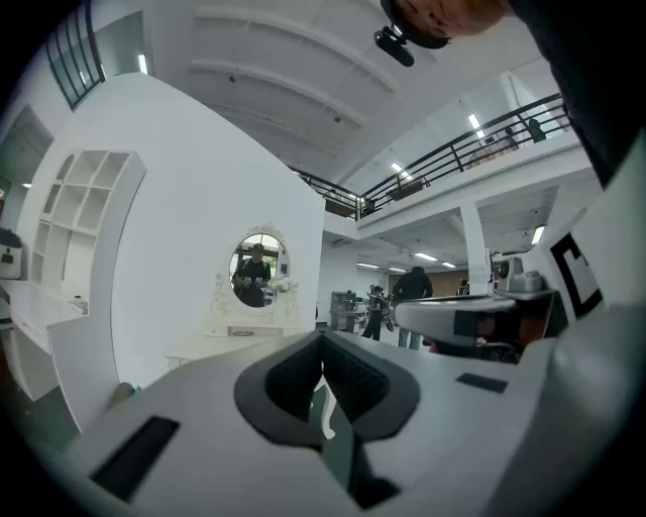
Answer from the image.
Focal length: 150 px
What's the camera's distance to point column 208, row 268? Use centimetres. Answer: Somewhere near 88.2 centimetres.
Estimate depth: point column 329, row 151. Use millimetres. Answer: Point column 329, row 151 sits about 4156 millimetres away.
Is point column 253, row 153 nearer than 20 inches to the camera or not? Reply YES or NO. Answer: NO
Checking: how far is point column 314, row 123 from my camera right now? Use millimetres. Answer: Somewhere near 3291 millimetres.
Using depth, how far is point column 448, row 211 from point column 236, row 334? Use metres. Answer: It comes to 2.707 metres.
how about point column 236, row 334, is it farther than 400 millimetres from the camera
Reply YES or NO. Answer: YES
